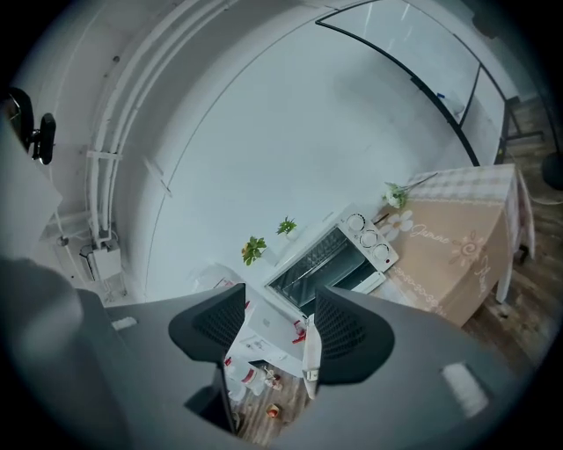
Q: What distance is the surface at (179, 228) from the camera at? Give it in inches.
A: 42.2 inches
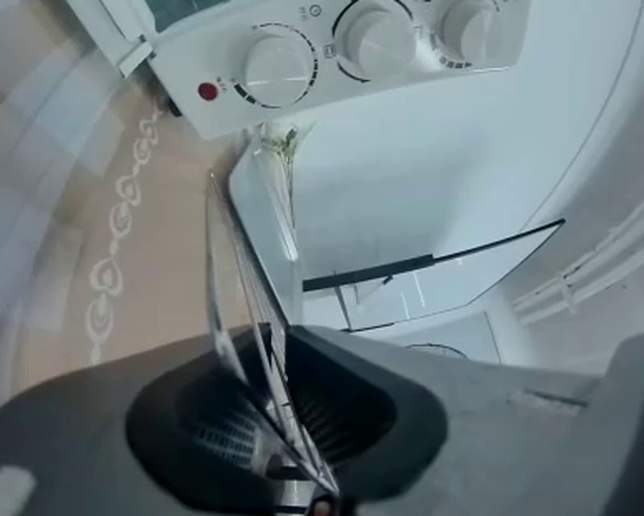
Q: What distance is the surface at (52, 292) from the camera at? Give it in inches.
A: 2.4 inches
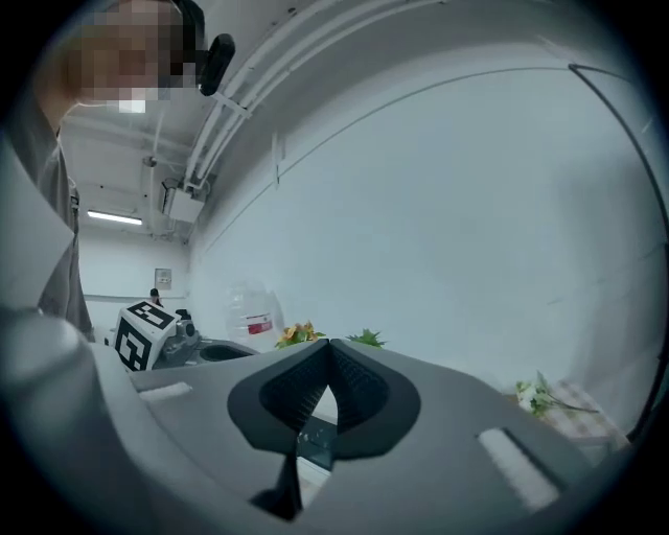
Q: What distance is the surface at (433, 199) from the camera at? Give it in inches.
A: 19.7 inches
